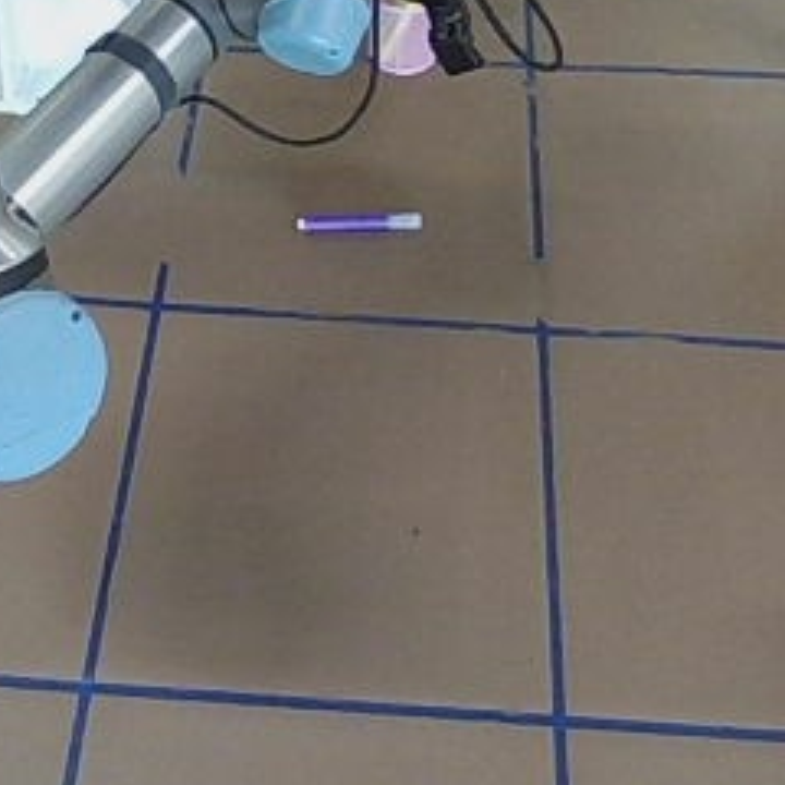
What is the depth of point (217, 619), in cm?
106.0
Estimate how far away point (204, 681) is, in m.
1.027
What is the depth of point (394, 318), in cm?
124.9
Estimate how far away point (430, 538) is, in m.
1.106
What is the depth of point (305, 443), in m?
1.164
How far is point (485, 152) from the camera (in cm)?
138.6
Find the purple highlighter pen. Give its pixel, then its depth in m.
(381, 224), 1.318 m
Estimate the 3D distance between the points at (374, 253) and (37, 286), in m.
0.645
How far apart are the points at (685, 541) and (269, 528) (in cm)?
38.0
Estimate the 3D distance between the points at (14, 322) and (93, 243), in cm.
64.1
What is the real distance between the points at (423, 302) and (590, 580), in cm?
33.9
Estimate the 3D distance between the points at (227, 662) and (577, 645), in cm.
30.3
